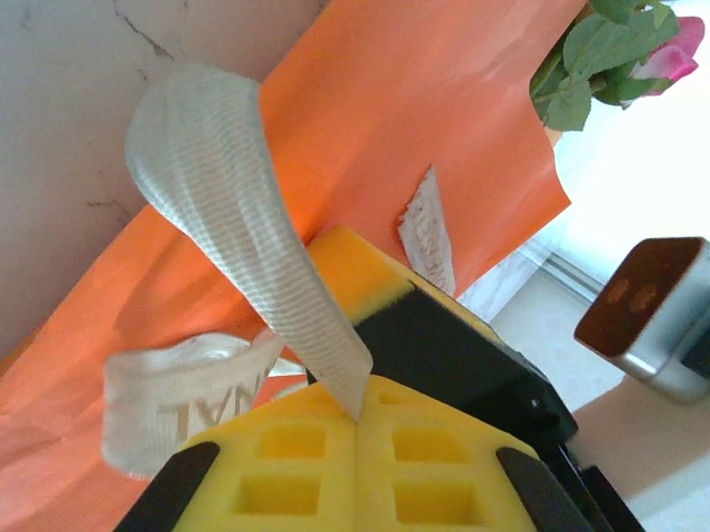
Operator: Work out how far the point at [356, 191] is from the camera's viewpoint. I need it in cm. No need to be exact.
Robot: 16cm from the camera.
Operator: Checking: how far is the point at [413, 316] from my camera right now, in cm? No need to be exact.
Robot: The point at [413, 316] sits about 11cm away.
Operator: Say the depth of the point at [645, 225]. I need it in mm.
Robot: Somewhere near 538mm.
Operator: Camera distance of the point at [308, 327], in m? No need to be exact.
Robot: Looks like 0.07m.
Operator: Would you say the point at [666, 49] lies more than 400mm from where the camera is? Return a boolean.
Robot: False
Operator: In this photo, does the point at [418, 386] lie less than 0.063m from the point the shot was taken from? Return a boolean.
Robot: False
